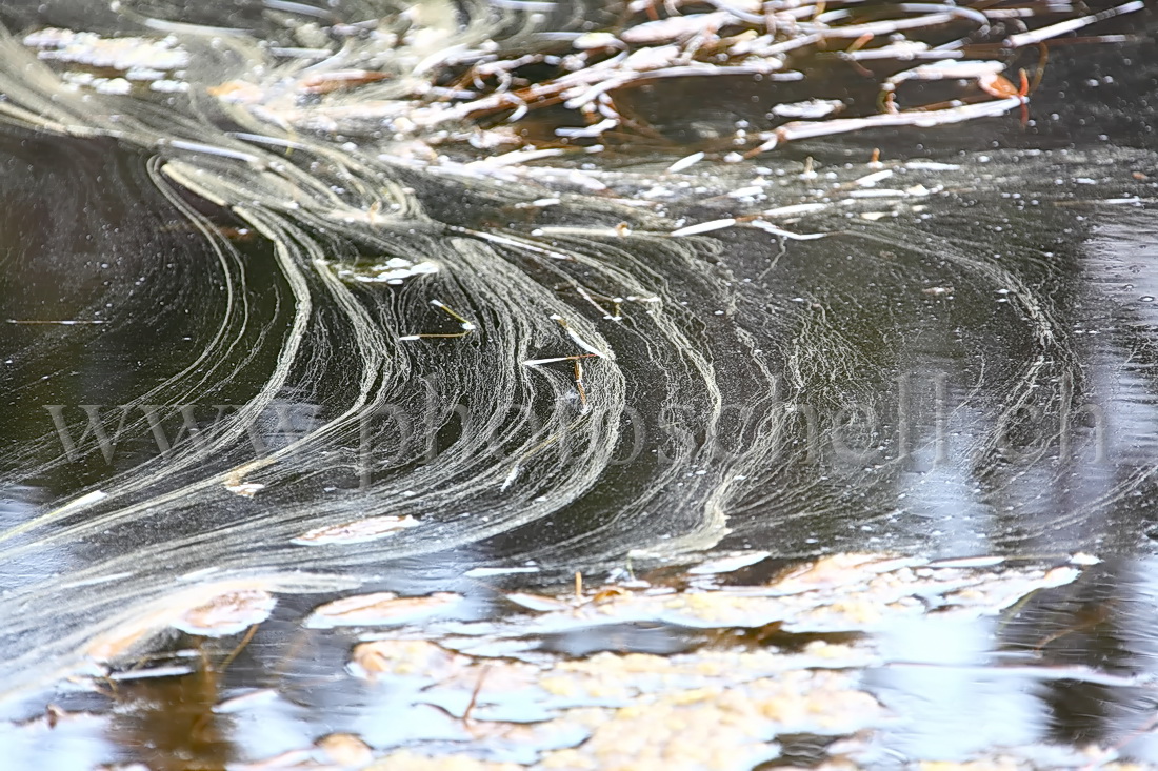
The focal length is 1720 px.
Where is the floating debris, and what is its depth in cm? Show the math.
Position in the image: (379, 609)
Edge pixels: (305, 620), (461, 600)
Apparent size = sqrt((461 - 305)^2 + (620 - 600)^2) = 157 px
Physical size: about 9.0 cm
Distance = focal length * physical size / apparent size = 1720 * 9.0 / 157 = 98.6 cm
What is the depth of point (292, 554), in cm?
103.6
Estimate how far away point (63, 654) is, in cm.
95.3
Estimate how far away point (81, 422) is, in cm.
117.6
